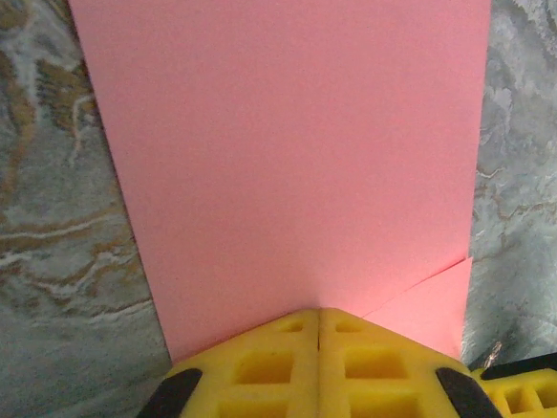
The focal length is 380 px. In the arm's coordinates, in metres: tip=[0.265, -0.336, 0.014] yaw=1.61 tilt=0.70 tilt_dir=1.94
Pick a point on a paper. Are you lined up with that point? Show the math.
Paper: pixel (287, 131)
Going straight down, the gripper lands at: (312, 327)
Gap right in the picture ≈ -0.007 m
Gap up in the picture ≈ 0.049 m
Picture right, in the arm's axes = (cos(yaw), sin(yaw)) = (cos(1.61), sin(1.61)) = (-0.039, 0.999)
Picture up, in the arm's axes = (-sin(yaw), cos(yaw)) = (-0.999, -0.039)
Move = gap right × picture right + gap up × picture up = -0.007 × (-0.039, 0.999) + 0.049 × (-0.999, -0.039) = (-0.049, -0.009) m
Goal = tip + move = (0.265, -0.336) + (-0.049, -0.009) = (0.216, -0.345) m
Length of the move = √((-0.049)² + (-0.009)²) = 0.050 m
Lined up (within 0.02 m)? 0.050 ≥ 0.02, so no
